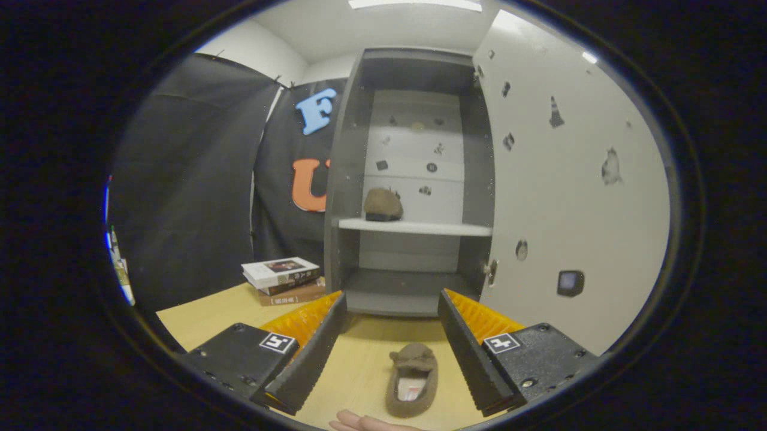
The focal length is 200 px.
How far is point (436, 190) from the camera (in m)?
0.63
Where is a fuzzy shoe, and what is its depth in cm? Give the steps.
Pixel: (382, 201)
Edge pixels: (364, 204), (401, 204)
Span in the image = 401 - 364 = 37 px
True span ~ 8.8 cm
Depth = focal length * true span / span in the image = 200 * 8.8 / 37 = 47.6 cm
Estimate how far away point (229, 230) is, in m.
0.76
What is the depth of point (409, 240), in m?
0.66
